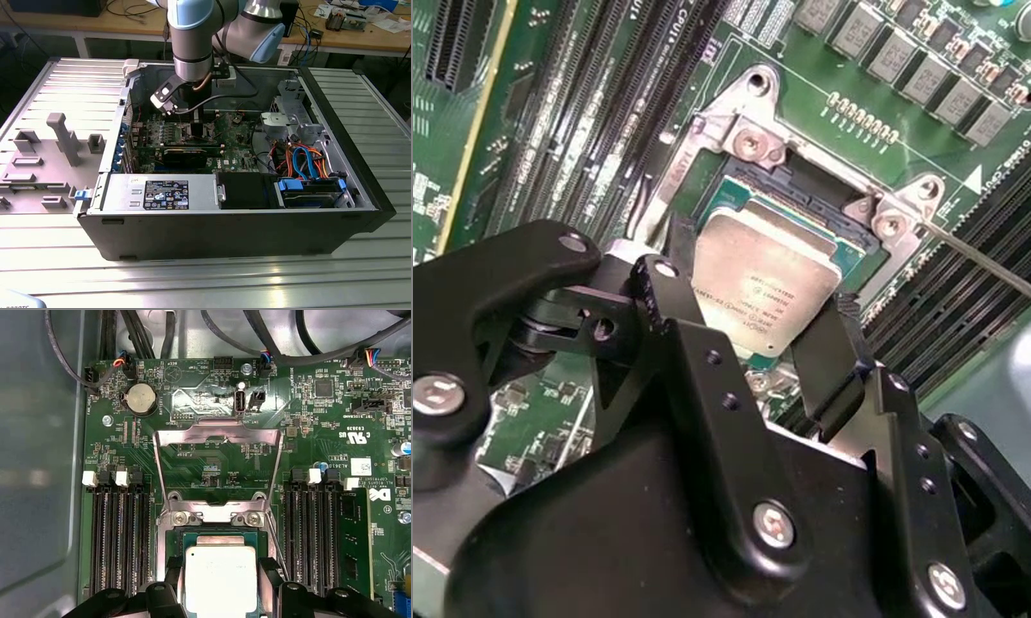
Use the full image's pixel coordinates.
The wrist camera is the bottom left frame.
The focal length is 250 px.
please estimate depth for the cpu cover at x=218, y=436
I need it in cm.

17.0

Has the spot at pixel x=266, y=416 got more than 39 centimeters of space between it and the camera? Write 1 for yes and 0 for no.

0

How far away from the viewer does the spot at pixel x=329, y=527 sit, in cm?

15.9

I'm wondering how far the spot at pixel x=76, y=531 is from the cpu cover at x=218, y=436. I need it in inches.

4.4

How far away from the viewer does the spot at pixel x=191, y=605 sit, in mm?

147

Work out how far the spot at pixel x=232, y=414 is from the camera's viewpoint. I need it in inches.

6.7

